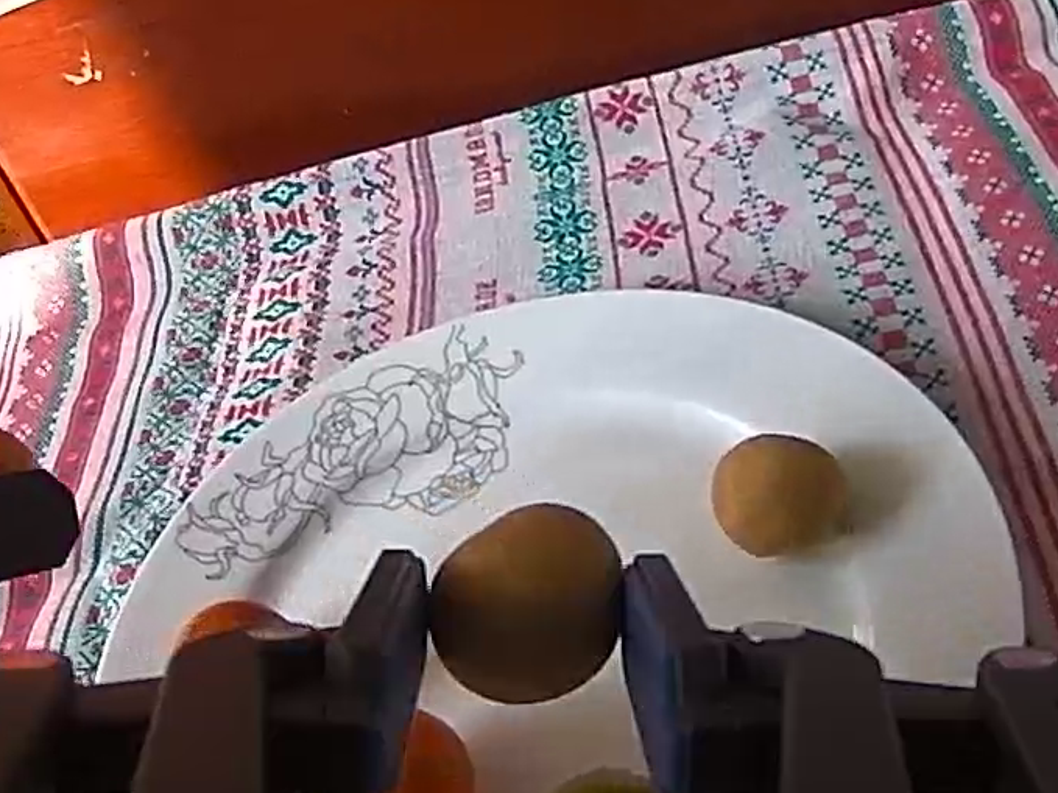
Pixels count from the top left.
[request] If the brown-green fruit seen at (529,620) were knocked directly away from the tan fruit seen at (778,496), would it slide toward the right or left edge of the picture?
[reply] left
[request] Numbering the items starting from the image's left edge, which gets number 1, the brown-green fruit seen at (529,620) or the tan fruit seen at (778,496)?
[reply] the brown-green fruit
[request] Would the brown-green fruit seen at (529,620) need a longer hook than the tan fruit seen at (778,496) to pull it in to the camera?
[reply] no
